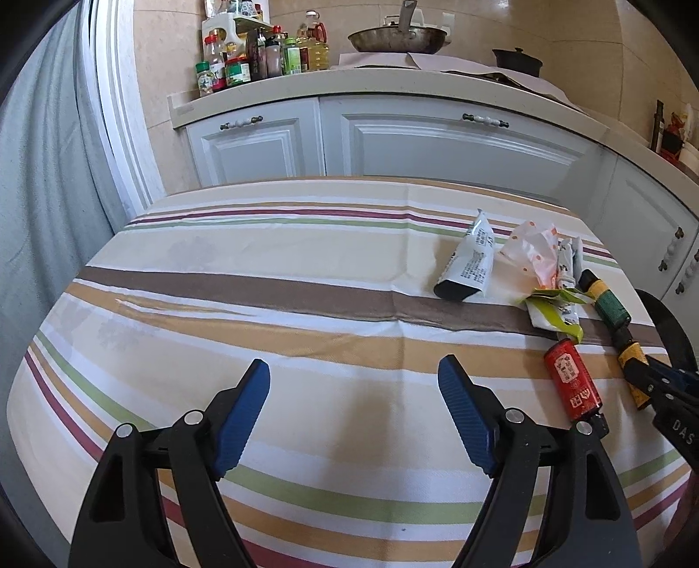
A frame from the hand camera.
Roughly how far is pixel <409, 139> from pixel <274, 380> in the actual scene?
approx. 0.611 m

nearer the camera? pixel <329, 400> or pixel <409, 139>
pixel <329, 400>

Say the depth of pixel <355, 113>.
approx. 0.522 m

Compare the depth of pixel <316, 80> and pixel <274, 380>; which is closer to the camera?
pixel <274, 380>

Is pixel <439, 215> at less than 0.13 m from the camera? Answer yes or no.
no

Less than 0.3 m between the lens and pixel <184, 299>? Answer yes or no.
yes

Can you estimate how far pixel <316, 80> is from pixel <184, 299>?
approx. 0.546 m

